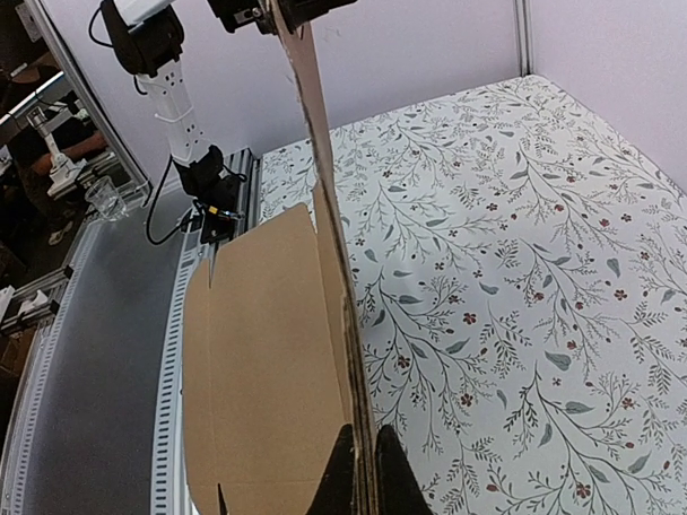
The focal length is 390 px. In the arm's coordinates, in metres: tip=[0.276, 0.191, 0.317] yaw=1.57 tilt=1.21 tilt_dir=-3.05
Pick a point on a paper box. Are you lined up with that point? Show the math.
Paper box: pixel (266, 347)
Going straight down, the gripper lands at: (443, 509)
Offset right in the image ≈ -0.192 m
Offset up in the image ≈ 0.196 m
Image right, in the arm's axes = (cos(yaw), sin(yaw)) = (cos(1.57), sin(1.57)) = (0.001, 1.000)
Image up, in the arm's axes = (-sin(yaw), cos(yaw)) = (-1.000, 0.001)
Move = offset right × image right + offset up × image up = -0.192 × (0.001, 1.000) + 0.196 × (-1.000, 0.001) = (-0.196, -0.192) m
Target = tip + move = (0.276, 0.191) + (-0.196, -0.192) = (0.080, -0.001) m
Distance to move = √((-0.196)² + (-0.192)²) = 0.274 m
Lined up (within 0.02 m)? 0.274 ≥ 0.02, so no
